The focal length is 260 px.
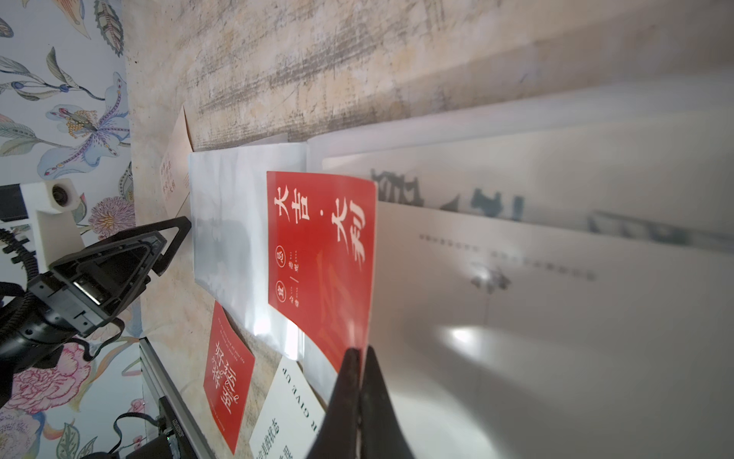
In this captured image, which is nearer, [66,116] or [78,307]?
[78,307]

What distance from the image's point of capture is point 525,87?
0.299 ft

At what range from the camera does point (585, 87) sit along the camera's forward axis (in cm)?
8.1

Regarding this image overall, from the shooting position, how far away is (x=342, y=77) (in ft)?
0.48

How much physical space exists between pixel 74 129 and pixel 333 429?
2.466 ft

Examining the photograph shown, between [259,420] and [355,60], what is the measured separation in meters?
0.29

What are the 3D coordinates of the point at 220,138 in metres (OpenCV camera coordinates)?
(-0.136, -0.075, 0.253)

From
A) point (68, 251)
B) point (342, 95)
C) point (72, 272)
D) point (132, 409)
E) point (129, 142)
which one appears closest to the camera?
point (342, 95)

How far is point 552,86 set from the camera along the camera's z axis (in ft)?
0.28

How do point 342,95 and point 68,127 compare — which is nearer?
point 342,95

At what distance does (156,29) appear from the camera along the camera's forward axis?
36.7cm

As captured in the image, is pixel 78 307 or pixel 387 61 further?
pixel 78 307

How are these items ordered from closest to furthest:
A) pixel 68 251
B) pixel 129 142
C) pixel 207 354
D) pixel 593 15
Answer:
pixel 593 15
pixel 68 251
pixel 207 354
pixel 129 142

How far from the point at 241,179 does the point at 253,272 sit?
7.5cm

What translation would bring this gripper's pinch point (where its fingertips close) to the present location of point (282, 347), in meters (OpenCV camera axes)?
(-0.059, 0.040, 0.101)

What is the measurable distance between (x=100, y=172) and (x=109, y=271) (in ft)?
1.53

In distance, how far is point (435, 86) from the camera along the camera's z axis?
11.2cm

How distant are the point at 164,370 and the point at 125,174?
405mm

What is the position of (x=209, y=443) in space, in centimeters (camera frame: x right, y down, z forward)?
(-20.0, 28.0, 34.4)

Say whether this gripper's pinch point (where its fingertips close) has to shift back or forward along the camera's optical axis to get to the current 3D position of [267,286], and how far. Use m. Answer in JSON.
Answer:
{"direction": "forward", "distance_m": 0.104}

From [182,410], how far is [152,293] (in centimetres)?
20.7

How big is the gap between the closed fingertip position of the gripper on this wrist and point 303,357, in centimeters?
10.6

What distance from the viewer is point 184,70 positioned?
12.03 inches

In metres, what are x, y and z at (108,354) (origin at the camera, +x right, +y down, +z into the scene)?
(-0.579, 0.292, 0.594)

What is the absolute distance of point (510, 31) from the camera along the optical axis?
0.305ft

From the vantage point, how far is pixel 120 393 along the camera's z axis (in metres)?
0.62

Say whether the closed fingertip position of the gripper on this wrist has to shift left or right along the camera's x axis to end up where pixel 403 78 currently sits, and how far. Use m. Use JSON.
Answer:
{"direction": "right", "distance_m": 0.021}
